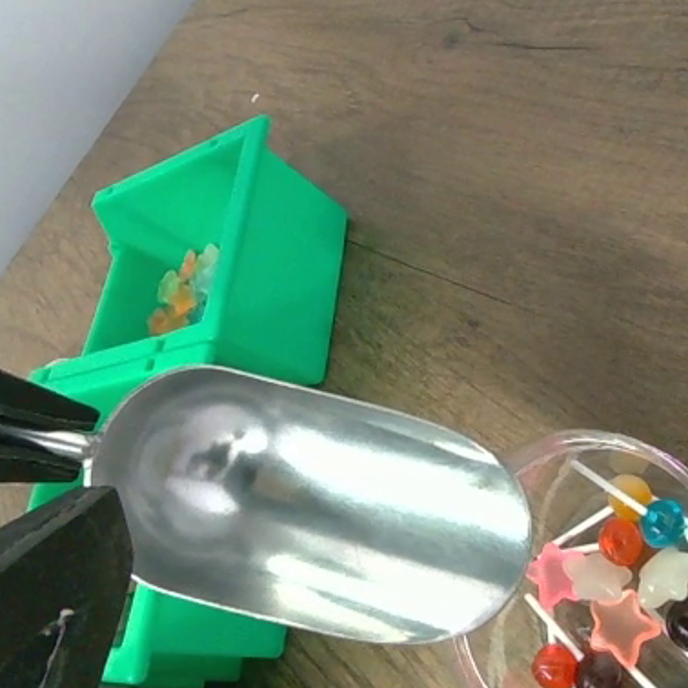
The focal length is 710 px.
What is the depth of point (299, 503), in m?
0.186
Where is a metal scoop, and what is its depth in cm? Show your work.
Position in the image: (293, 506)
Edge pixels: (212, 603), (269, 381)
Size in pixels = sqrt((269 - 212)^2 + (603 - 381)^2) = 229 px
True size ≈ 5.6 cm
Distance from the camera = focal length * true size / size in pixels = 710 * 5.6 / 229 = 17.4 cm
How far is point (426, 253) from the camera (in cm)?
35.4
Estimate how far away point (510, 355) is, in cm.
29.9
